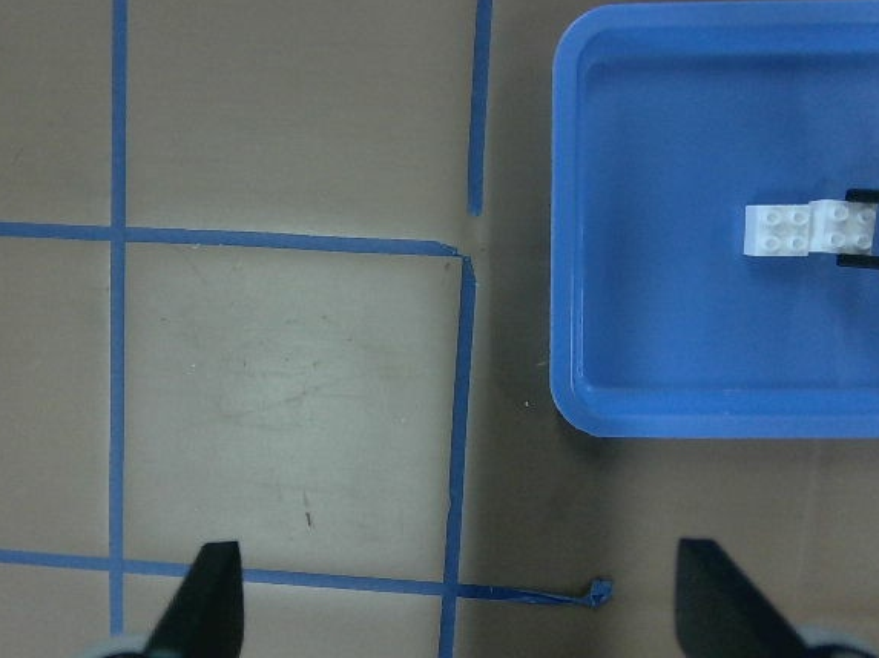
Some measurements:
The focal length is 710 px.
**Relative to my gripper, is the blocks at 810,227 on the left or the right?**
right

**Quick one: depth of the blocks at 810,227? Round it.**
0.44 m

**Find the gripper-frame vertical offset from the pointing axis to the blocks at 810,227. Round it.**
0.07 m up

